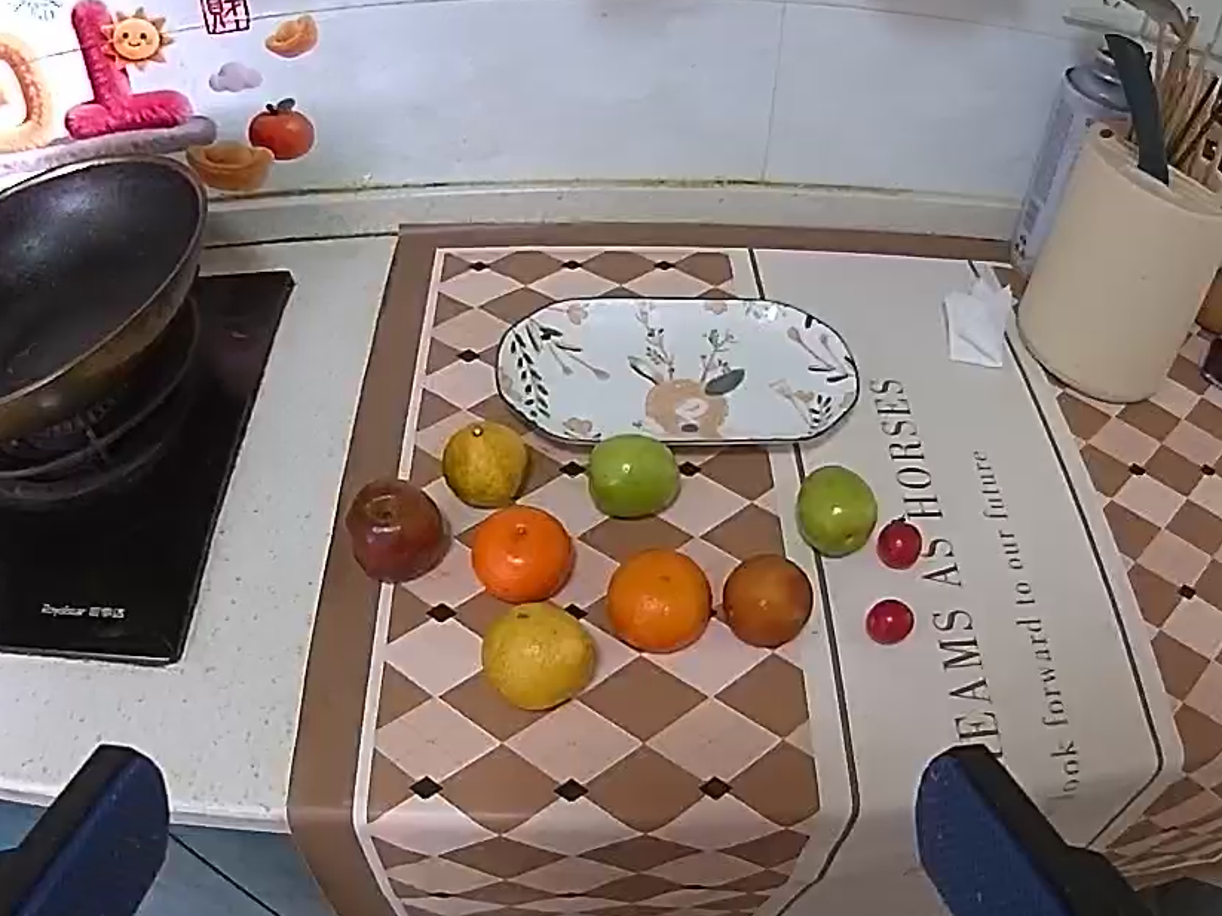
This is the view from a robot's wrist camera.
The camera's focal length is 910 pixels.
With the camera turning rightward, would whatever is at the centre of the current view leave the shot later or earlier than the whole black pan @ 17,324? later
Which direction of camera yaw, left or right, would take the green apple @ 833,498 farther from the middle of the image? left
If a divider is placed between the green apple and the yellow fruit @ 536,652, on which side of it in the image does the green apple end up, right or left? right
